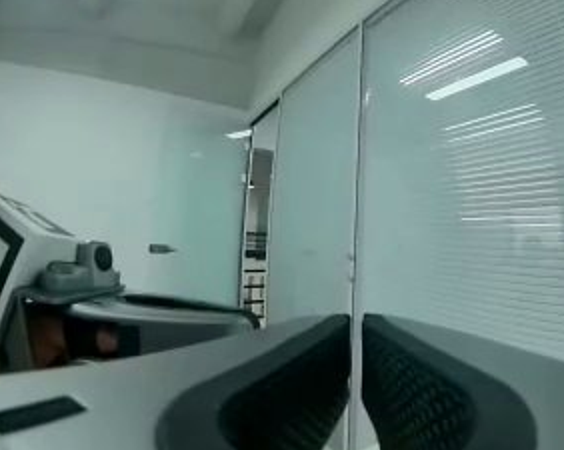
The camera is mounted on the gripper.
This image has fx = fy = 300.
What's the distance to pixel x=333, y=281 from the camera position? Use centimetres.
143.0 cm
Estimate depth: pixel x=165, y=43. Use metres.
2.918 m
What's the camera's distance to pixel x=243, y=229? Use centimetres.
322.9 cm
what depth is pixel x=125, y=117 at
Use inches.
108.4 in
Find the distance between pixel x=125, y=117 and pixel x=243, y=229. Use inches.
62.4 in
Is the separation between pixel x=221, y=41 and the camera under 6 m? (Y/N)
Y
